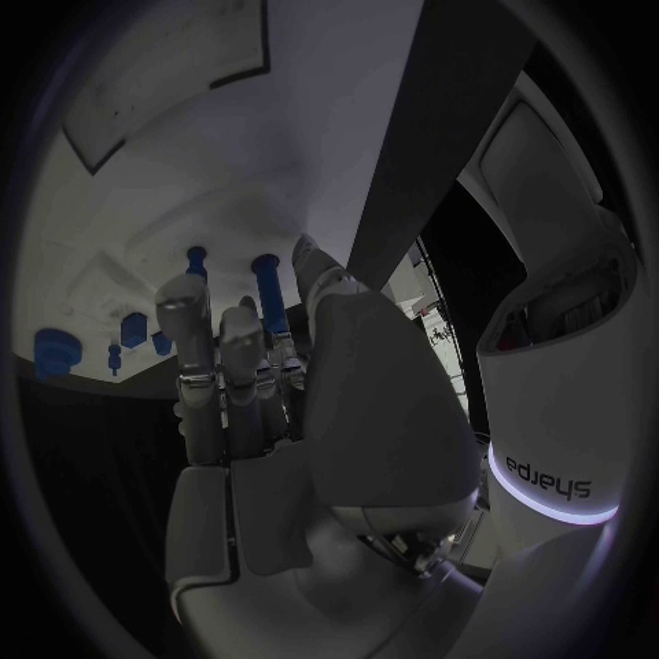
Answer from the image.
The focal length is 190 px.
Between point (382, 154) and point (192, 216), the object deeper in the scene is point (382, 154).
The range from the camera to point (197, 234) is 84 millimeters.
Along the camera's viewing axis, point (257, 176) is 77 millimeters out.
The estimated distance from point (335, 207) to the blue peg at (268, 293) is 68 millimeters.
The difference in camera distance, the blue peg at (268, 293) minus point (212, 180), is 51 millimeters.
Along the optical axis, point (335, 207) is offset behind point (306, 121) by 58 millimeters.
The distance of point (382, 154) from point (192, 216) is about 115 millimeters.
